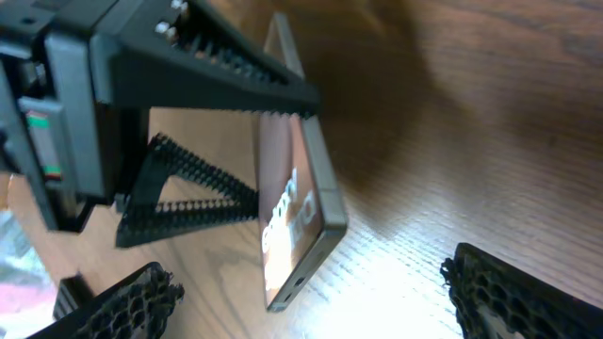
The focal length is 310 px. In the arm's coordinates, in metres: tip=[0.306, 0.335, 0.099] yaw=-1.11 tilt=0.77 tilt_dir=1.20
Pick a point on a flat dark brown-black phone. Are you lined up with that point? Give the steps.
Flat dark brown-black phone: at (297, 207)
Where the gripper would land if lowered vertically: (322, 271)
Error right in the picture ≈ -0.011 m
Error up in the picture ≈ 0.023 m
Picture right, in the arm's axes = (cos(yaw), sin(yaw)) = (cos(-1.11), sin(-1.11)) = (0.445, -0.896)
Picture up, in the arm's axes = (-sin(yaw), cos(yaw)) = (0.896, 0.445)
Move = error right × picture right + error up × picture up = -0.011 × (0.445, -0.896) + 0.023 × (0.896, 0.445) = (0.016, 0.020) m
New position = tip + move = (0.306, 0.335) + (0.016, 0.020) = (0.322, 0.355) m
Distance to move = √(0.016² + 0.020²) = 0.026 m
Lined up (within 0.02 m)? 0.026 ≥ 0.02, so no
